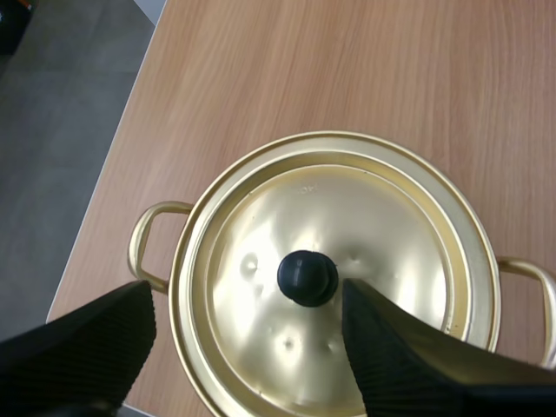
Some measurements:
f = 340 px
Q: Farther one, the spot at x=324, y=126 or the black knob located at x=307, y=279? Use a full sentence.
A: Of the spot at x=324, y=126 and the black knob located at x=307, y=279, the more distant from the viewpoint is the spot at x=324, y=126.
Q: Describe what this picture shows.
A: A gold-coloured pot with two handles and a lid with a black knob sits on a wood-grain table, with two dark gripper fingers reaching in from the bottom of the view.
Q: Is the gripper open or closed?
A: The gripper is open.
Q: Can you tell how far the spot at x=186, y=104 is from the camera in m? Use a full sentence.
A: The estimated depth of the spot at x=186, y=104 from the camera is 0.33 m.
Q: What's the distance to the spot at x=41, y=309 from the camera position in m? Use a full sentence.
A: In camera coordinates, the spot at x=41, y=309 has a depth of 1.22 m.
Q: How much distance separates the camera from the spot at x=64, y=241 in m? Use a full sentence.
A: The spot at x=64, y=241 has a depth from the camera of 1.28 m.
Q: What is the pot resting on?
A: A wooden table
